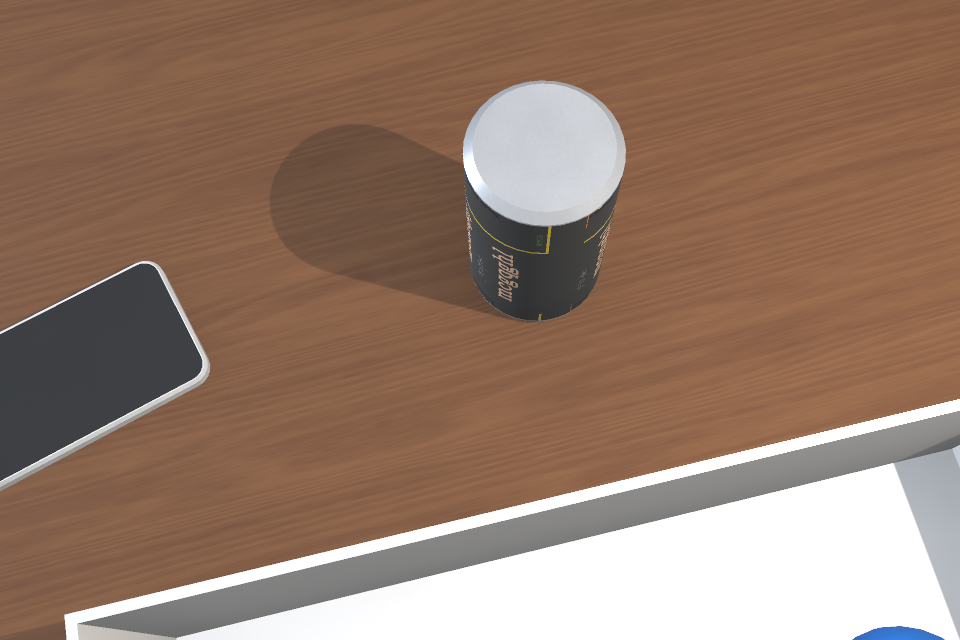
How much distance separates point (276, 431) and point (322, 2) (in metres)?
0.25

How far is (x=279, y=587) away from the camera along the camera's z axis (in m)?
0.39

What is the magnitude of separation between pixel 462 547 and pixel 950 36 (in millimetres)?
397

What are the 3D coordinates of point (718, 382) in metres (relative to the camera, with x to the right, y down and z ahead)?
(0.117, 0.031, 0.507)

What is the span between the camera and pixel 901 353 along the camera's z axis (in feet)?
1.68

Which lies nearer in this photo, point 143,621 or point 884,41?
point 143,621

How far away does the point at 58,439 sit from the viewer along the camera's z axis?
495mm

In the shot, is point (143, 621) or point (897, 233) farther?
point (897, 233)

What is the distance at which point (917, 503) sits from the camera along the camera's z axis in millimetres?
483

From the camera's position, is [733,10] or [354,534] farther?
[733,10]

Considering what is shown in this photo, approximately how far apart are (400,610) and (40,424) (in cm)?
19.5

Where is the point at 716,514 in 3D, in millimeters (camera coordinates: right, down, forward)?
(110, 91, 483)

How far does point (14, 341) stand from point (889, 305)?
1.431ft

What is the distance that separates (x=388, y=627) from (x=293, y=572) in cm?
11.7

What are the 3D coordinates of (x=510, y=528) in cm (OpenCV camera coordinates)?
(1.2, 7.9, 39.1)

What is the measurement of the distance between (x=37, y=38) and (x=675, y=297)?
38.1cm

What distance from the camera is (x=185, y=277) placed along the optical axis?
1.741 ft

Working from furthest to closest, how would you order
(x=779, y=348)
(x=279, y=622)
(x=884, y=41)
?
1. (x=884, y=41)
2. (x=779, y=348)
3. (x=279, y=622)

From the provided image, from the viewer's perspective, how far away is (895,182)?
54.2 cm

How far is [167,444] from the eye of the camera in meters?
0.50

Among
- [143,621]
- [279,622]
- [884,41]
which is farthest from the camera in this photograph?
[884,41]

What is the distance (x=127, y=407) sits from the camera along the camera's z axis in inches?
19.68

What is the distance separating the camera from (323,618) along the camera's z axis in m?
0.47
